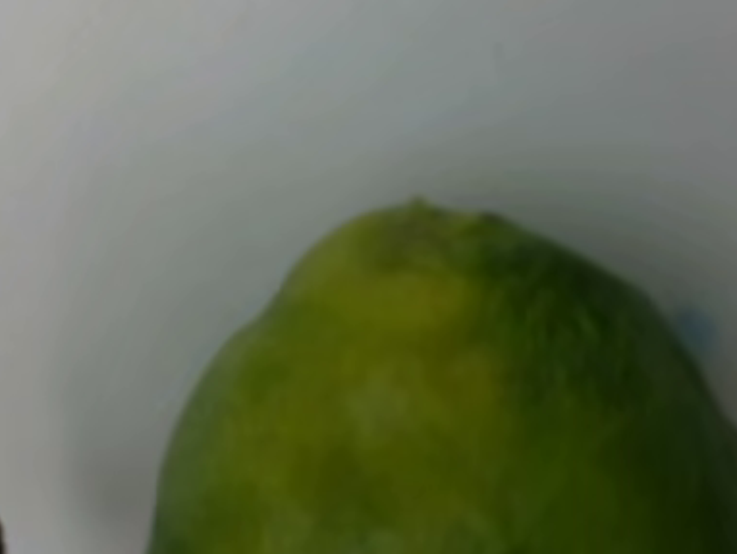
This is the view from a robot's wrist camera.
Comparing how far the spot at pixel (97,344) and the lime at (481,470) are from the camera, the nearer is the lime at (481,470).
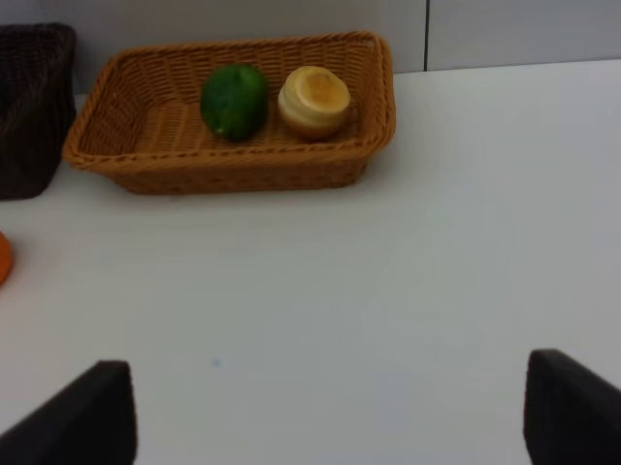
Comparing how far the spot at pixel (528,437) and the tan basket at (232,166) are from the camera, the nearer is the spot at pixel (528,437).
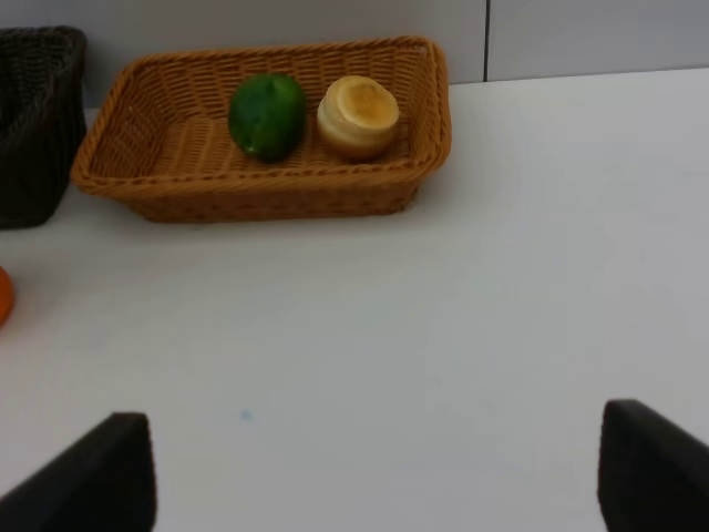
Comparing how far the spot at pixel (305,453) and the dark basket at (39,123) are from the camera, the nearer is the spot at pixel (305,453).
